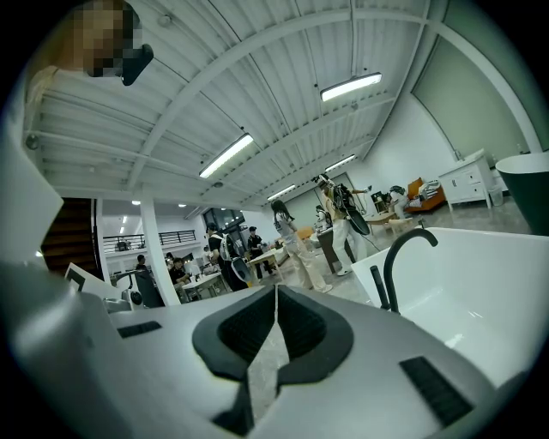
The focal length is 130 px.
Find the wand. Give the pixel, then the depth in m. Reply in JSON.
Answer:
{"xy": [377, 287], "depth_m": 0.369}

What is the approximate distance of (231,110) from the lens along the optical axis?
1.514m

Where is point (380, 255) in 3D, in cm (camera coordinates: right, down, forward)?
(79.5, 26.7, 82.3)

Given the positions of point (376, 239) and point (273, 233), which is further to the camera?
point (273, 233)

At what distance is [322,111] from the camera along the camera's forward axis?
2081 mm

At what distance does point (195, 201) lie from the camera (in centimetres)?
311.6

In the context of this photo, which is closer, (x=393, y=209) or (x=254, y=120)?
(x=254, y=120)

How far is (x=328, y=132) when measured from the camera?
2884mm

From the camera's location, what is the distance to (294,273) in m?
3.210

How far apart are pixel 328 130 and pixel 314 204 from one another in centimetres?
279.1

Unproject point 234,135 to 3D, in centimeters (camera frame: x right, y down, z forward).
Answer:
(-74.5, -151.2, 199.9)

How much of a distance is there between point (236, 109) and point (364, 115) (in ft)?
10.570

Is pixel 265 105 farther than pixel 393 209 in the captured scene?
No

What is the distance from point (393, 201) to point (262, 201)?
428.4cm

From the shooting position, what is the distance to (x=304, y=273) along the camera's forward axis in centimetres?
198.9

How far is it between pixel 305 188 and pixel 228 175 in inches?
119.26

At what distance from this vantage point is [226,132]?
1874 millimetres

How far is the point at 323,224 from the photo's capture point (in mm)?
4727
